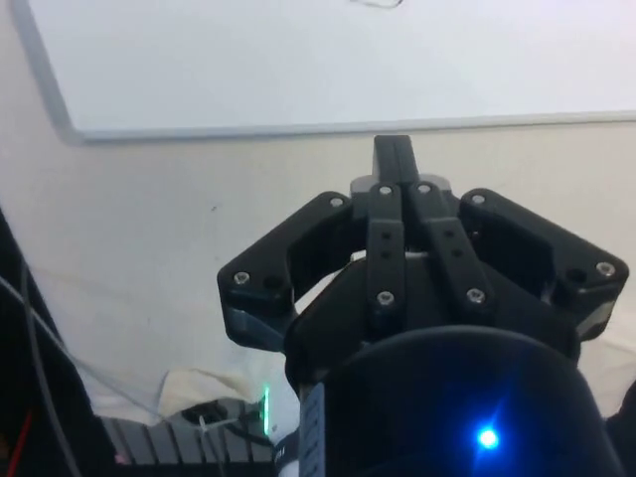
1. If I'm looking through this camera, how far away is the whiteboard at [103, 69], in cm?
About 52.3 centimetres.
